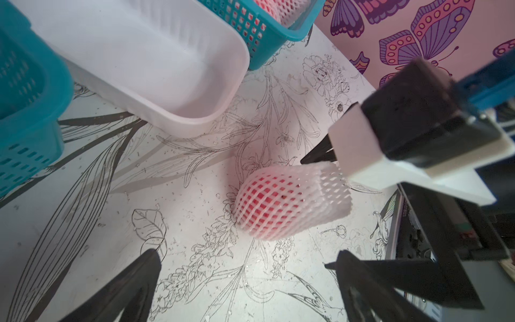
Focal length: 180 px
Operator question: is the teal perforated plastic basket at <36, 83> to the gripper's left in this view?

Yes

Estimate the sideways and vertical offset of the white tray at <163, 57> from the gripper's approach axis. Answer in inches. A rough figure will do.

Left 5 in / up 4 in

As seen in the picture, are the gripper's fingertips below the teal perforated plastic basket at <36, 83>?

Yes

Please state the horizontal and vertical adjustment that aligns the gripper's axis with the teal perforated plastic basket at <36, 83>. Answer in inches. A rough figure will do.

Left 6 in / up 3 in

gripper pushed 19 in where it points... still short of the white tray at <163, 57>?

No

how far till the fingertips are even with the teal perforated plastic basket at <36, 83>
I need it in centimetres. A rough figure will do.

7 cm

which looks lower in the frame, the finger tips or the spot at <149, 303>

The spot at <149, 303>

